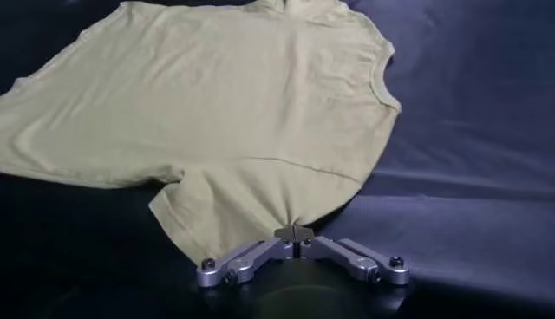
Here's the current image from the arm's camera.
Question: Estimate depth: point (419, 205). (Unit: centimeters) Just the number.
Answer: 27.6

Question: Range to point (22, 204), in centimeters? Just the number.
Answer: 31.7

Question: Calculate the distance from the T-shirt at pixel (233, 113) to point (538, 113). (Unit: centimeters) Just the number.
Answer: 36.3

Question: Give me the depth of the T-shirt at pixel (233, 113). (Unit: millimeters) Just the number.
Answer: 362

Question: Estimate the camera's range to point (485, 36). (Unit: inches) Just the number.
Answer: 17.2

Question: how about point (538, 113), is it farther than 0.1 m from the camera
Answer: Yes.

